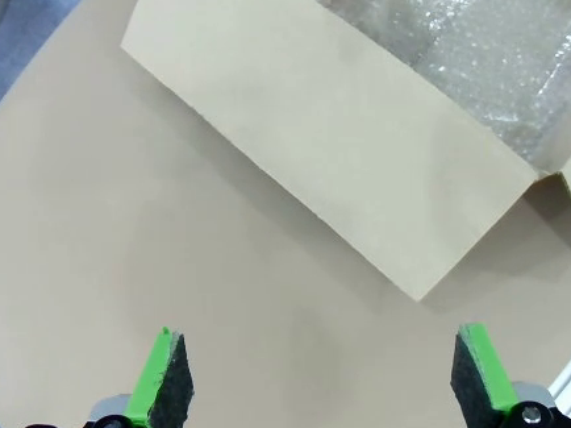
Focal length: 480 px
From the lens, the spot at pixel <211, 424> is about 39.0 centimeters away.
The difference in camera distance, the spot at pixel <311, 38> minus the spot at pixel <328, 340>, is -6.6 centimeters.
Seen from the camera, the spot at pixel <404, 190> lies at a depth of 32.2 centimeters.
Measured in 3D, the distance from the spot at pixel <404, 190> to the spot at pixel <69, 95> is 34.5 centimeters.
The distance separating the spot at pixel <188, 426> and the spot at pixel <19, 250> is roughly 24.3 centimeters.
